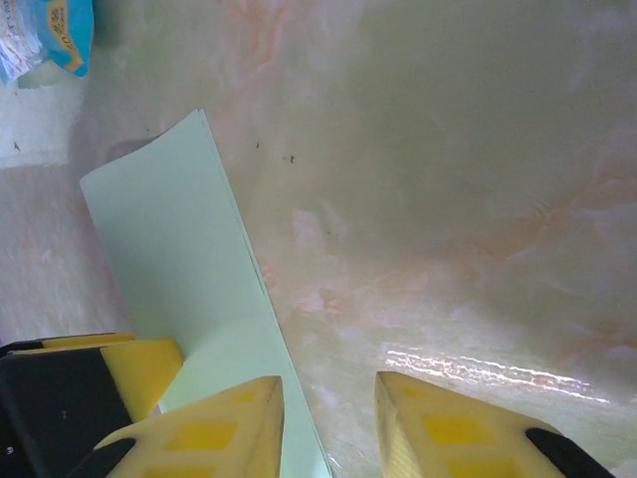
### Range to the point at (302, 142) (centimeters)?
12.9 cm

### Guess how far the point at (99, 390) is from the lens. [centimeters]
14.8 cm

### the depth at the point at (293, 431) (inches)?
6.7 in

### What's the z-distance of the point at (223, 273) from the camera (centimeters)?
17.3 cm

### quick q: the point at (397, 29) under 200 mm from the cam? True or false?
true

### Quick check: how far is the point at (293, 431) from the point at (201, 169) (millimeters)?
121 mm

